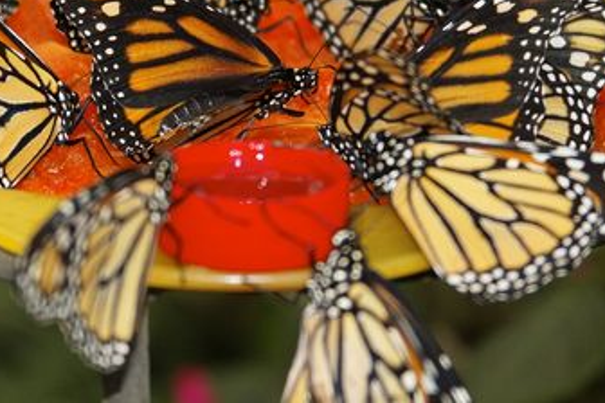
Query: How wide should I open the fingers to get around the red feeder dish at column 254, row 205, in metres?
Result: Around 0.041 m
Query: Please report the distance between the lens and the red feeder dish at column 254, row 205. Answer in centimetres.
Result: Around 61.0 cm
